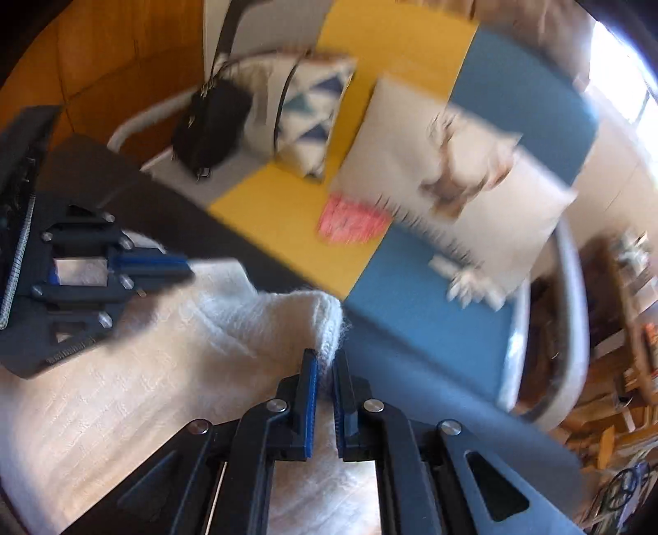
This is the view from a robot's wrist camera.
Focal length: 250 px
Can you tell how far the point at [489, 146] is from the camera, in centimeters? 36.4cm
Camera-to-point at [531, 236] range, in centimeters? 42.5cm
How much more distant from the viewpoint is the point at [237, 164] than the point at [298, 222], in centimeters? 8.7cm
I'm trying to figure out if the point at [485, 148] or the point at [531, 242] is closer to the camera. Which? the point at [485, 148]
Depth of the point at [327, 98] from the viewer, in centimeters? 44.3cm
